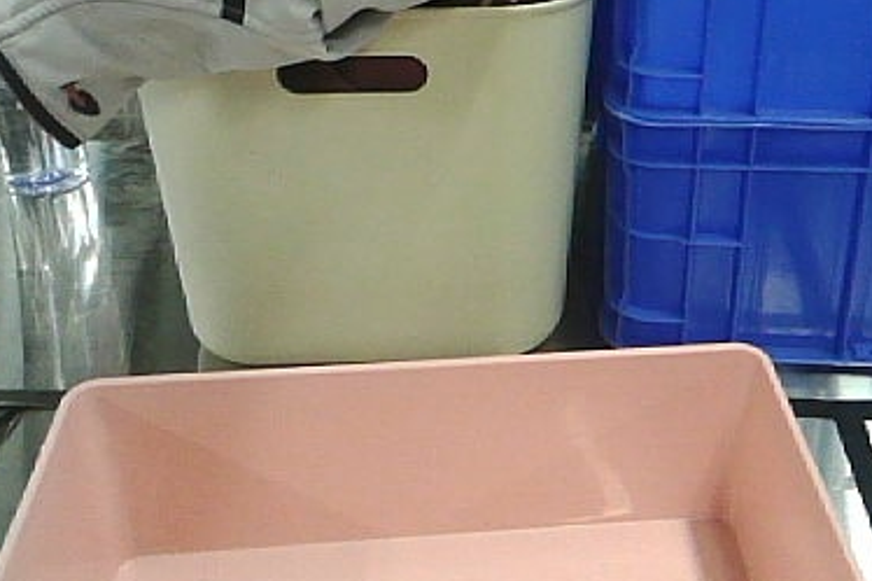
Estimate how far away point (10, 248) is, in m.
0.820
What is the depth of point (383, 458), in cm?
54.8
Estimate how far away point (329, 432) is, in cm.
53.9
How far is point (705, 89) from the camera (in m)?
0.611
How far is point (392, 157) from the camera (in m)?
0.617
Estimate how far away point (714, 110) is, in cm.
61.2
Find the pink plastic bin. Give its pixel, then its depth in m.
(658, 519), 0.574 m
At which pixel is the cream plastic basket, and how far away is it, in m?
(409, 190), 0.626 m
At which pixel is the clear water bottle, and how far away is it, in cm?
(43, 162), 86.7 cm
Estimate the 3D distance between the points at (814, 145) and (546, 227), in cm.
15.5
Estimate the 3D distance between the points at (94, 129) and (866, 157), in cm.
39.7
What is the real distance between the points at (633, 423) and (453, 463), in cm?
8.8
